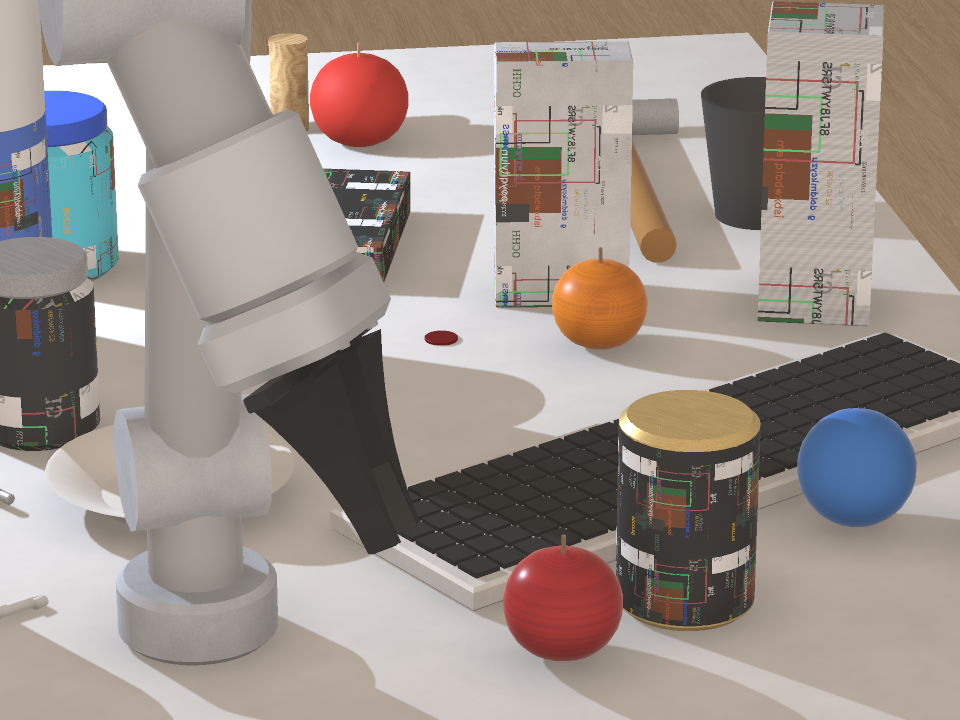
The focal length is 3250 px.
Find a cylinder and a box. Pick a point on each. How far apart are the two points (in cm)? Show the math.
Cylinder: pixel (289, 75), depth ≈ 244.8 cm
Box: pixel (820, 162), depth ≈ 206.7 cm
Gap in the image plane ≈ 37.1 cm
Depth gap = 244.8 - 206.7 = 38.1 cm
Total distance = √(gap in the image plane² + depth gap²) = √(37.1² + 38.1²) = 53.2 cm
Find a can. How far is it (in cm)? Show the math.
Position in the image: (687, 509)
Edge pixels: (685, 630), (690, 390)
Span in pixels = √((690 - 685)² + (630 - 390)²) = 240 px
True span ≈ 12.7 cm
Depth = focal length · true span / span in pixels = 3250 · 12.7 / 240 = 172.0 cm
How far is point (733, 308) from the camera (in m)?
2.14
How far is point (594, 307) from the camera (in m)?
2.04
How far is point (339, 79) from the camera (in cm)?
240.4
